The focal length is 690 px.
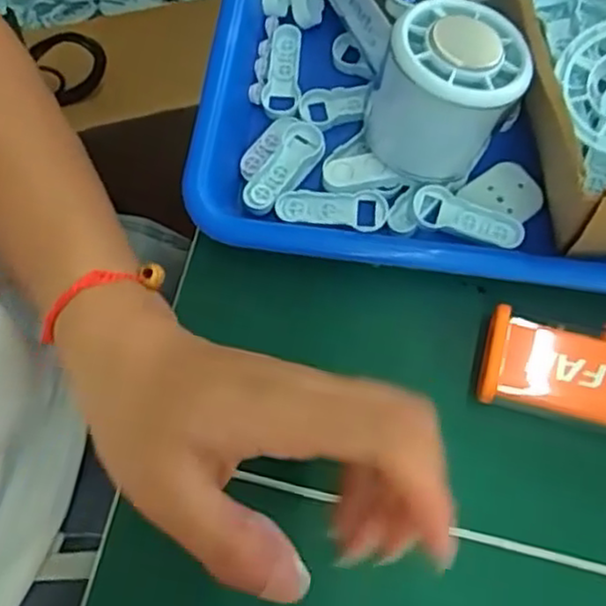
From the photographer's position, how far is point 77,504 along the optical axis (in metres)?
0.36

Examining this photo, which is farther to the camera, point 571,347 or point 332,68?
point 332,68

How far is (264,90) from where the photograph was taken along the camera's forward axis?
13.08 inches

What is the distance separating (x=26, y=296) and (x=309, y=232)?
0.12 metres

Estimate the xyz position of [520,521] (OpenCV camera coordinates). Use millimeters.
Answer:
(87, 87, 289)

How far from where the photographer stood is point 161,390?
0.733ft

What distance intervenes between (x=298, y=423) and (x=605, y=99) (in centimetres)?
17.3

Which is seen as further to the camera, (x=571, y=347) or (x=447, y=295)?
(x=447, y=295)

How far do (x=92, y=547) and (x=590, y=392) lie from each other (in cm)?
24.9

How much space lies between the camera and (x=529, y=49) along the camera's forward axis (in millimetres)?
267

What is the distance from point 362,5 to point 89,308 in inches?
7.04

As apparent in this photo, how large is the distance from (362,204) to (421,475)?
0.491ft

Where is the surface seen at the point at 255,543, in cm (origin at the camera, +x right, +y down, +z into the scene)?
(-1.4, 7.0, 21.5)

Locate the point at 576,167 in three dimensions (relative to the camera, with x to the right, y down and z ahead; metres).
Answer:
(0.099, -0.050, 0.247)

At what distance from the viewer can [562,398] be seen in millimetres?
275

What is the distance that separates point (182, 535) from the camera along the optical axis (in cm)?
21.9

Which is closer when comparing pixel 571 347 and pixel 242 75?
pixel 571 347

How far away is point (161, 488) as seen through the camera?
8.68 inches

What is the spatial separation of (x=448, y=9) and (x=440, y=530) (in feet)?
0.65

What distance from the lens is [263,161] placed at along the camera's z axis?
1.059 feet

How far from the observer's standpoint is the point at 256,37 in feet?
1.12
